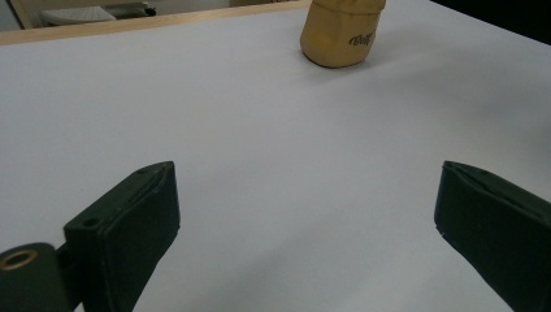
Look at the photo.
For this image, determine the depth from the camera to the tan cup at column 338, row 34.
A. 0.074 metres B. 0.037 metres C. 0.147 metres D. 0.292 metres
D
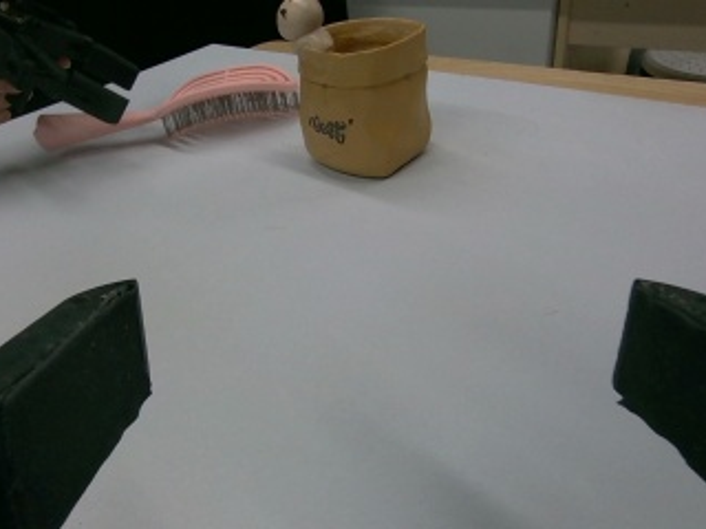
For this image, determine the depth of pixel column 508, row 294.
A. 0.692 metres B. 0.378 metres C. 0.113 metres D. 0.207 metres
D
